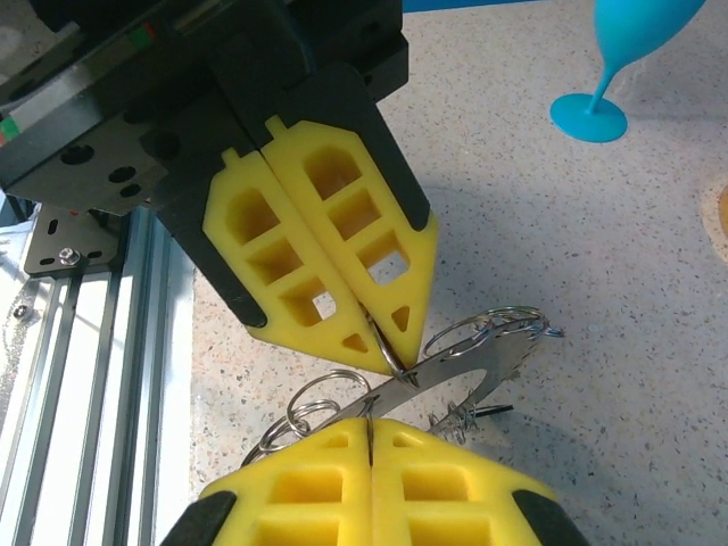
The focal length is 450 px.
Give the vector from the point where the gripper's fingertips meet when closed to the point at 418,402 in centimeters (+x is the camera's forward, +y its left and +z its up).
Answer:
(19.3, -3.2, -4.5)

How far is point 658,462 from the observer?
26.6cm

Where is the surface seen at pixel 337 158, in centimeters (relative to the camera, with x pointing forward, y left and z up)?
(10.3, 0.7, 2.7)

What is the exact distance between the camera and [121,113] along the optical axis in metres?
0.091

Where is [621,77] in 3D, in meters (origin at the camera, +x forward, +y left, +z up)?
(0.483, -0.281, 0.219)

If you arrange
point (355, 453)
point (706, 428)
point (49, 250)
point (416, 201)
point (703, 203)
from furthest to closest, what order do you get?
point (703, 203) > point (49, 250) > point (706, 428) > point (416, 201) > point (355, 453)

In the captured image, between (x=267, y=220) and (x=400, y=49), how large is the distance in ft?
0.225

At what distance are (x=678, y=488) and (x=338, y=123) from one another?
0.294 metres

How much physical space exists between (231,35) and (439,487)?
0.095 meters

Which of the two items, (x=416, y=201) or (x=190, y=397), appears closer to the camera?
(x=416, y=201)

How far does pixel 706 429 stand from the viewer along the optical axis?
0.277 m

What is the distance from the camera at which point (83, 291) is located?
1.092 ft

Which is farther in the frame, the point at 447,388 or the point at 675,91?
the point at 675,91

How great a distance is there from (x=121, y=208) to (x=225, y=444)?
0.194 meters

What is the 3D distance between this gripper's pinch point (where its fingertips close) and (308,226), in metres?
0.049

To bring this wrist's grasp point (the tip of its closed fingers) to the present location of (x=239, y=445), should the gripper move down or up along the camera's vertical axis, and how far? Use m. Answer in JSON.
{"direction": "down", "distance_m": 0.068}

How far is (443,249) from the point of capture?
0.354 metres

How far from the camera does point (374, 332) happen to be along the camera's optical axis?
0.355ft

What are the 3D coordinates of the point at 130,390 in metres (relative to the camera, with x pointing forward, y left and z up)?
(0.294, 0.157, -0.075)

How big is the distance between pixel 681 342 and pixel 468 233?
0.169 metres

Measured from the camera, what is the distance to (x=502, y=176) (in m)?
0.399

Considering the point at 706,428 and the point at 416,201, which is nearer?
the point at 416,201

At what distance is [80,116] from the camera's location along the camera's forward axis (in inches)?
3.52

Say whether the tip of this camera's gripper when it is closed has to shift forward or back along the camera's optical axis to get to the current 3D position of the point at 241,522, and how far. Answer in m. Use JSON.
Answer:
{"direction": "back", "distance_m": 0.036}

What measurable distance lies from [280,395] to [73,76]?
231mm

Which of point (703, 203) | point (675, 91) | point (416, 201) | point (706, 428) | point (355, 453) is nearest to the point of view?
point (355, 453)

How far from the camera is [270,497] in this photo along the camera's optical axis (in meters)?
0.064
